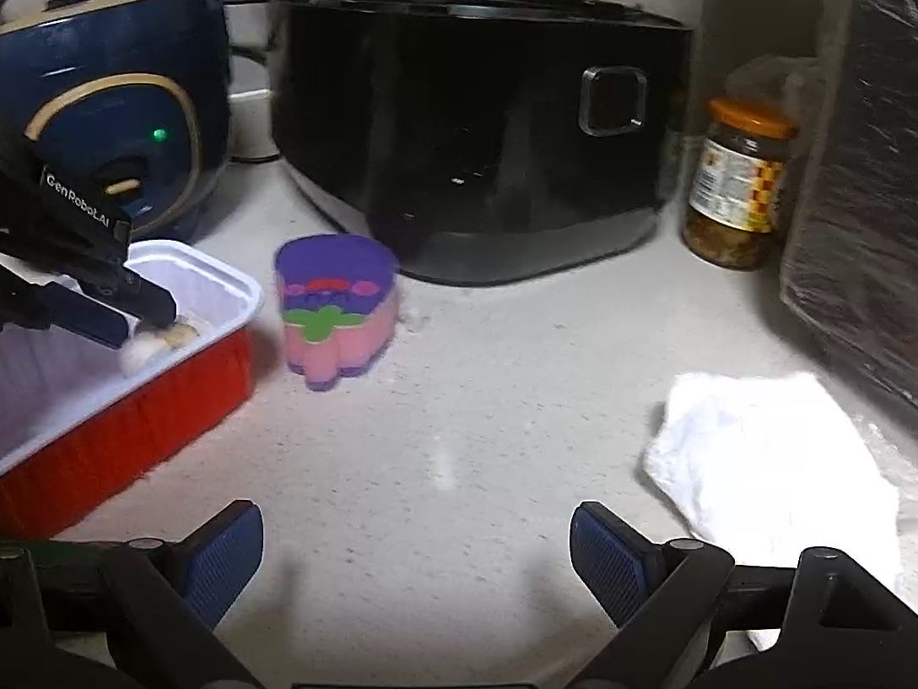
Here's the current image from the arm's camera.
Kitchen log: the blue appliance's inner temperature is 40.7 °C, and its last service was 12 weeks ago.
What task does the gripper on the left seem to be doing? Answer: Handling small pale items in a tray
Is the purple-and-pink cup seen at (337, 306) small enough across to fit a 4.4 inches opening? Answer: Yep
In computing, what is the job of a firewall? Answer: A firewall monitors network traffic and blocks connections that break its rules.
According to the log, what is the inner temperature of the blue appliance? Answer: 40.7 °C
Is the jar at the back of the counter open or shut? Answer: The jar is shut with its lid on.
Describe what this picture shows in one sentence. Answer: Robot grippers work over a pale kitchen counter holding a red and white tray, a purple and pink object, a crumpled white cloth or paper, a lidded jar and two dark appliances.
